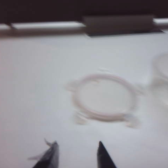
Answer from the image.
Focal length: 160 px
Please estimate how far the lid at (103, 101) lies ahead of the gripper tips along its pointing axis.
about 9.5 in
